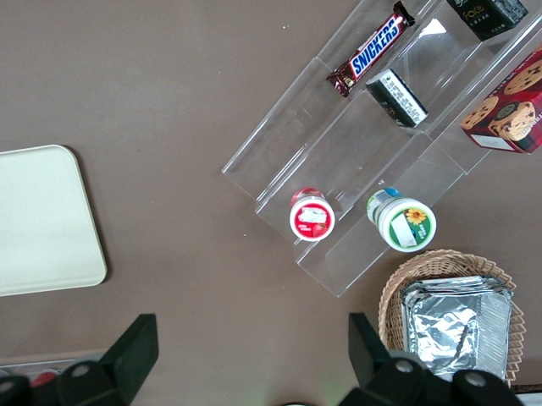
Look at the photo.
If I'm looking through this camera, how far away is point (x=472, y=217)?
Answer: 22.2 in or so.
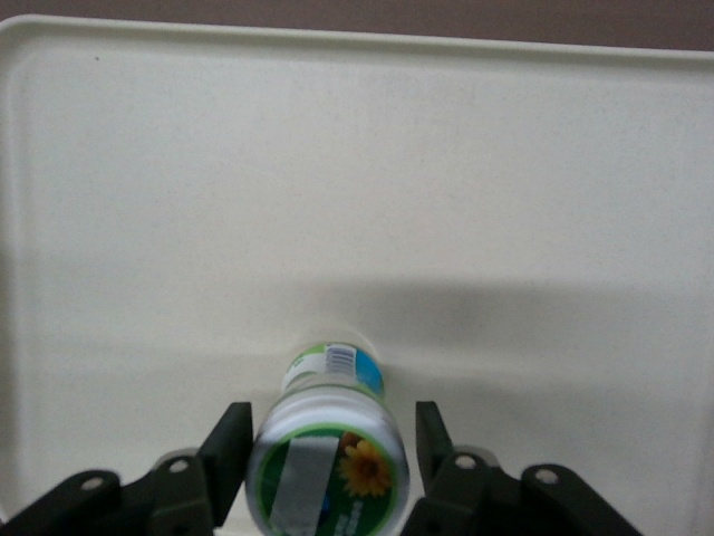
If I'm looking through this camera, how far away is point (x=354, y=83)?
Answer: 7.9 in or so.
